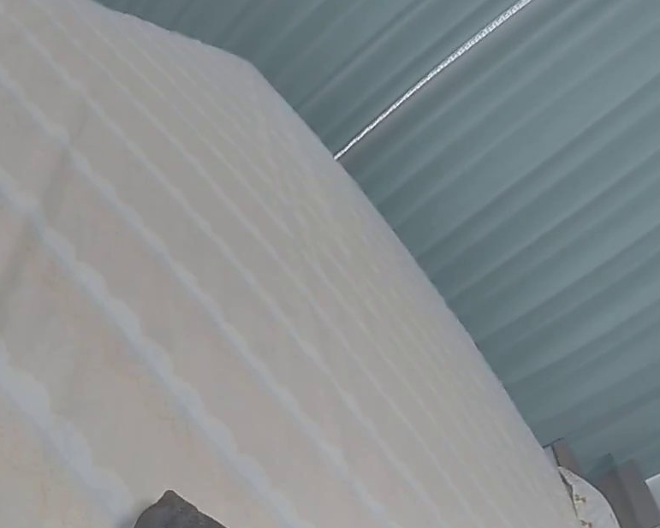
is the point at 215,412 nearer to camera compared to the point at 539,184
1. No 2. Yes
2
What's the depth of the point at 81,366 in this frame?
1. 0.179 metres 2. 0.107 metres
1
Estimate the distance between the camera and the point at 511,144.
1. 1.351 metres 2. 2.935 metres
1
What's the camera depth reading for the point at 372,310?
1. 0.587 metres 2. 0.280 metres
1
